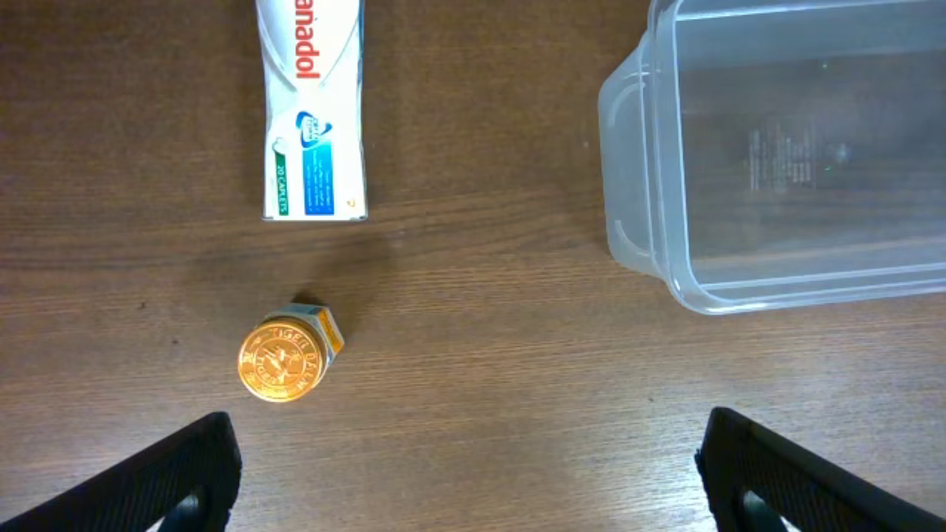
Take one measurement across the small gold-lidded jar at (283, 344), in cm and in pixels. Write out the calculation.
Physical span ≈ 3.8 cm
Edges: (261, 322), (320, 380)
Apparent span = √((320 − 261)² + (380 − 322)²) = 83 px
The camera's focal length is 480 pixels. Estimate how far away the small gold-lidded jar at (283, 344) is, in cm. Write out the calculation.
Distance from the camera = focal length × physical span / apparent span = 480 × 3.8 / 83 = 22.0 cm
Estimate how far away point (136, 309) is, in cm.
26.3
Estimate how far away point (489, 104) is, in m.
0.272
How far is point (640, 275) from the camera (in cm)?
28.8
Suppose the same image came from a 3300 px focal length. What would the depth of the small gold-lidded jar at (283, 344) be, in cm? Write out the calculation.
Distance from the camera = focal length × physical span / apparent span = 3300 × 3.8 / 83 = 151.1 cm
